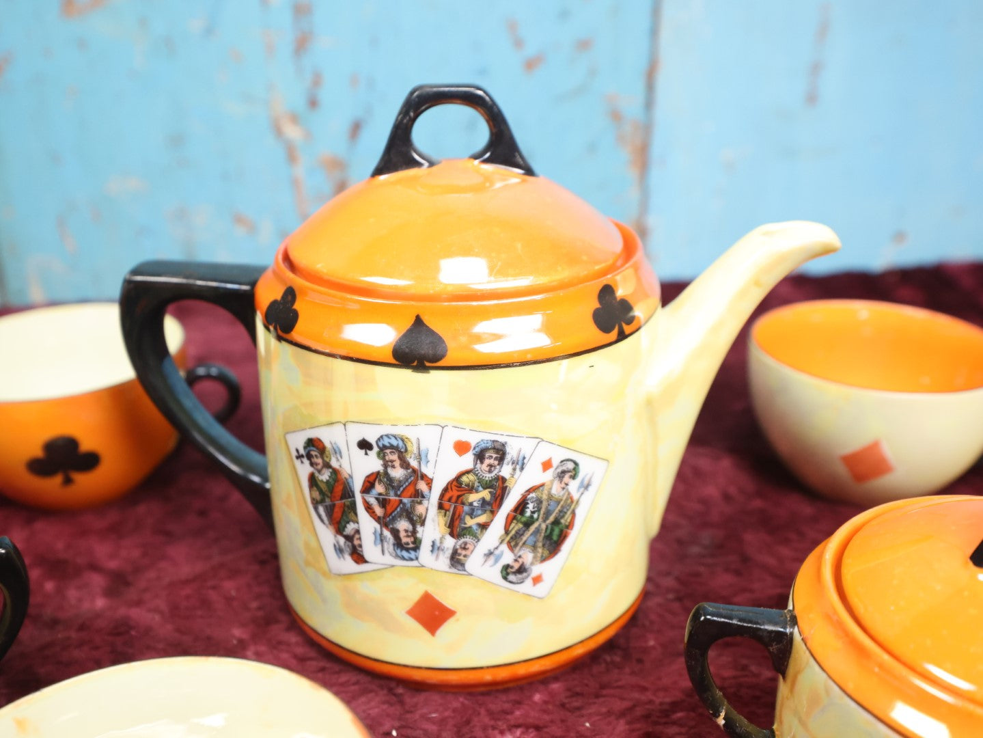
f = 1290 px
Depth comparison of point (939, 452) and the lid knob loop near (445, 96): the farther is point (939, 452).
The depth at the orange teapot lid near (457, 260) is 36.5 cm.
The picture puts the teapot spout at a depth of 40.0 cm.
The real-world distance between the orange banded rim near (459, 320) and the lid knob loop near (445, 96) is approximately 8.0 cm.
